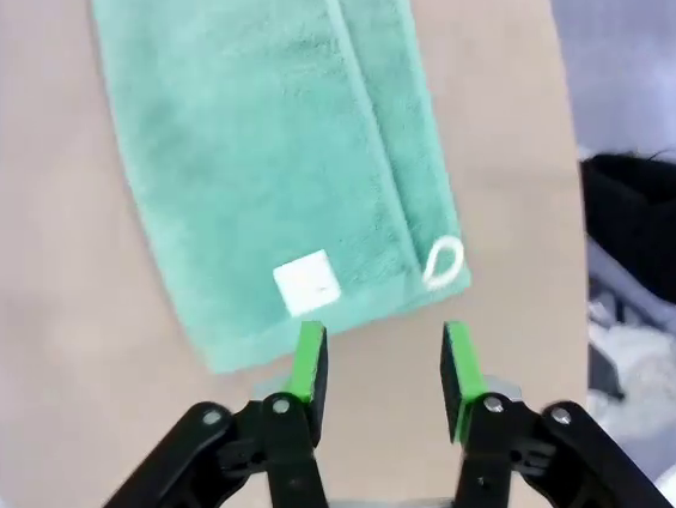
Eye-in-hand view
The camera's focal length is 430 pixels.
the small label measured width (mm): 36
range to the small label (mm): 271
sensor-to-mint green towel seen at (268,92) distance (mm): 243
